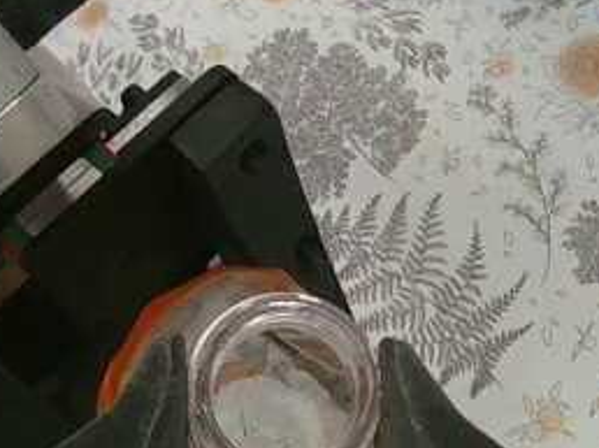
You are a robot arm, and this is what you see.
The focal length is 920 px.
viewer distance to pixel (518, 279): 47.7 centimetres
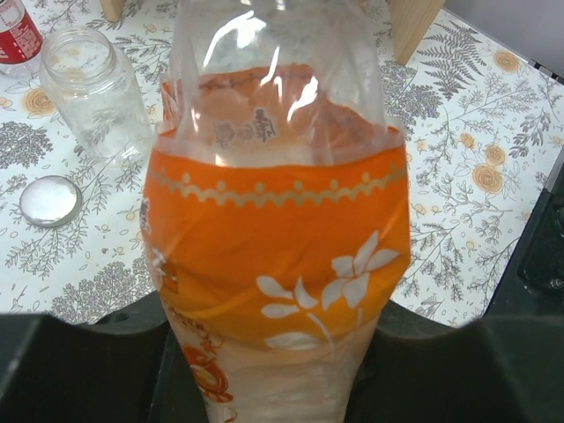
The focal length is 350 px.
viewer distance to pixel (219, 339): 6.9 centimetres
